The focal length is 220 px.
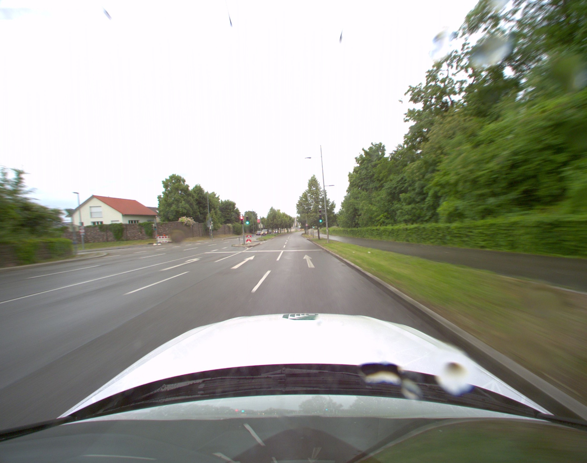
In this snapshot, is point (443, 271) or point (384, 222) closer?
point (443, 271)

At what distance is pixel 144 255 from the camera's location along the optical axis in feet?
50.4

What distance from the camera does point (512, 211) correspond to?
888 cm

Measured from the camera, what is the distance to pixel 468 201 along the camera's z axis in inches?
424

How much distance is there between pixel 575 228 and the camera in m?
6.27

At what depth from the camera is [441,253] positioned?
8422mm

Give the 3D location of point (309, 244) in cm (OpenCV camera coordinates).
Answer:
(112, 141, 2124)

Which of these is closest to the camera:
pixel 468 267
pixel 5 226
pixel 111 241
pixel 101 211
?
pixel 468 267

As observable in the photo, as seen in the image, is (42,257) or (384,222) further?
(384,222)

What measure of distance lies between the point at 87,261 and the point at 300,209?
21997 millimetres

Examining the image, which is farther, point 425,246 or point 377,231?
point 377,231

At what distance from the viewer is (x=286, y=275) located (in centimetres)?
711

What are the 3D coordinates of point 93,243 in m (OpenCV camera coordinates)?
(-31.78, 2.02, 34.27)

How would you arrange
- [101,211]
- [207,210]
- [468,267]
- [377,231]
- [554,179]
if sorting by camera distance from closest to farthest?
[468,267] → [554,179] → [377,231] → [101,211] → [207,210]

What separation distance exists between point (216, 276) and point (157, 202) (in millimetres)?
51522

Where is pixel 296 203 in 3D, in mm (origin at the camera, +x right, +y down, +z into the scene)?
(-154, -3908, 32834)

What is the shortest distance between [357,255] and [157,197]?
52001 millimetres

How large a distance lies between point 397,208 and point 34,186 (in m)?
29.1

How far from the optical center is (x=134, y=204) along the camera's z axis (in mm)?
50017

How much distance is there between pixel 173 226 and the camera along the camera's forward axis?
37635mm

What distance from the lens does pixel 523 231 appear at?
311 inches

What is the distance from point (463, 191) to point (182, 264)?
52.1ft

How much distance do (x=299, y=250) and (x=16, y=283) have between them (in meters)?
12.7
